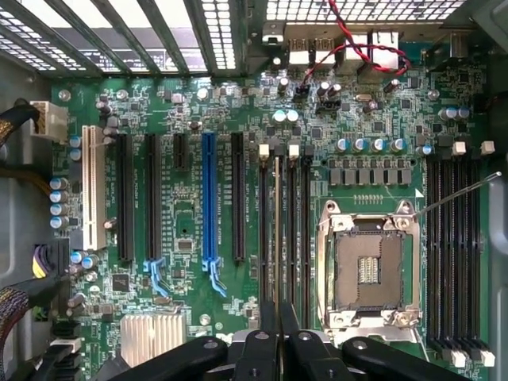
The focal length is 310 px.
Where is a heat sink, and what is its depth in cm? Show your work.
Location: (151, 338)
Edges: (121, 341), (185, 337)
Span in pixels = √((185 - 121)² + (341 - 337)²) = 64 px
Physical span ≈ 4.7 cm
Distance = focal length × physical span / span in pixels = 310 × 4.7 / 64 = 22.8 cm
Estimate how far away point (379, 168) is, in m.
0.226
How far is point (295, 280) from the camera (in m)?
0.229
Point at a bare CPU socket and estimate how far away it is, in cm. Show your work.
Location: (370, 266)
Edges: (368, 310), (369, 233)
Span in pixels = √((369 - 368)² + (310 - 233)²) = 77 px
Physical span ≈ 5.7 cm
Distance = focal length × physical span / span in pixels = 310 × 5.7 / 77 = 22.9 cm
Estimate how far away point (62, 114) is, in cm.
22.0
